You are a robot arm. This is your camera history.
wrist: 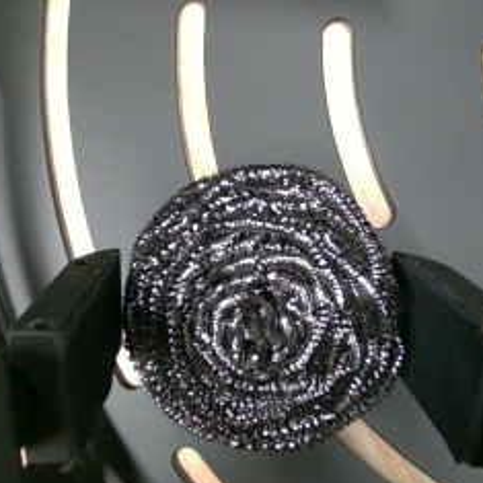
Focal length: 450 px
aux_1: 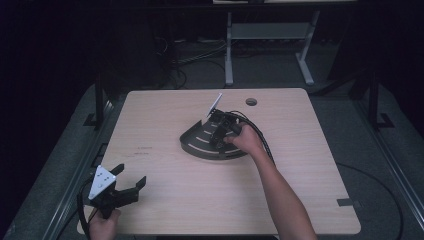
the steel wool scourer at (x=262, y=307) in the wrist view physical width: 47 mm
